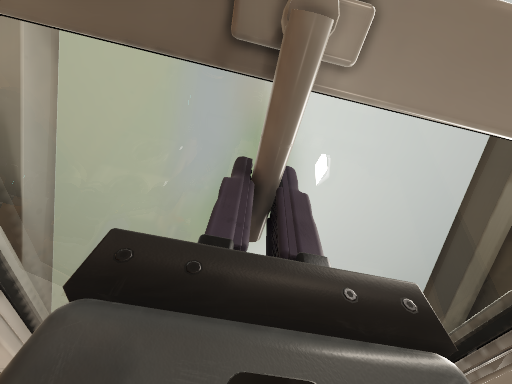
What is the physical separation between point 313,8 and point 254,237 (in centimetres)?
11.8

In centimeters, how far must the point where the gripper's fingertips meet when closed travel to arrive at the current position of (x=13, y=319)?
51.9

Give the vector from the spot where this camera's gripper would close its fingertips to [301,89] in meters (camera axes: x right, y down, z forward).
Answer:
(0.015, -0.034, -0.059)

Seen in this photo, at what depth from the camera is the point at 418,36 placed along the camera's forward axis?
0.405ft

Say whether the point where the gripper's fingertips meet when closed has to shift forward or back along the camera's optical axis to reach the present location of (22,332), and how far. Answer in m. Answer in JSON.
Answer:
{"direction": "forward", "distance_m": 0.253}

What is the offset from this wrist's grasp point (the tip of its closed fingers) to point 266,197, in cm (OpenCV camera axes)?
(0.2, 1.1, -2.7)

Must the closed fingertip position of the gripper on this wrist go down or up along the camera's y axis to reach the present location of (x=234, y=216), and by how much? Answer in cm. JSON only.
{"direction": "down", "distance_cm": 1.8}

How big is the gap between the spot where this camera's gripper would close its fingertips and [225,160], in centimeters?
33.3

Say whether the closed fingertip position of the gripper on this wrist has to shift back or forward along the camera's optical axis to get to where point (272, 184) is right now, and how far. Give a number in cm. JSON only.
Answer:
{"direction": "back", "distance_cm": 3.2}

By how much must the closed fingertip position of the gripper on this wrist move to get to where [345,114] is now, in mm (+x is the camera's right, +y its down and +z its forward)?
(177, -148, 308)

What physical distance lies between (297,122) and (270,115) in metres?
0.013

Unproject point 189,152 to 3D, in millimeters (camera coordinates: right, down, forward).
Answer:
(-136, -81, 468)

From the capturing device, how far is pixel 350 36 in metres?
0.117

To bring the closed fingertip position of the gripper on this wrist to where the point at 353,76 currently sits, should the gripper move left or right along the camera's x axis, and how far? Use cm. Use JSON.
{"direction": "right", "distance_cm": 5.4}

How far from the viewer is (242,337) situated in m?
0.048

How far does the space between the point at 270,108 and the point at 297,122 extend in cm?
1.4

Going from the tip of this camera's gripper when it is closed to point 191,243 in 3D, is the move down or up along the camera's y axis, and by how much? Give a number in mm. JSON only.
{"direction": "down", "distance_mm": 23}

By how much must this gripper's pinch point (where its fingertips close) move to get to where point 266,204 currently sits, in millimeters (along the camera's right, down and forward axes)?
(2, 15, -23)

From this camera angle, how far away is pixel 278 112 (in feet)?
0.328

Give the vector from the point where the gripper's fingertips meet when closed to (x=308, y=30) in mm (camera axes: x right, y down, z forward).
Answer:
(15, -50, -70)
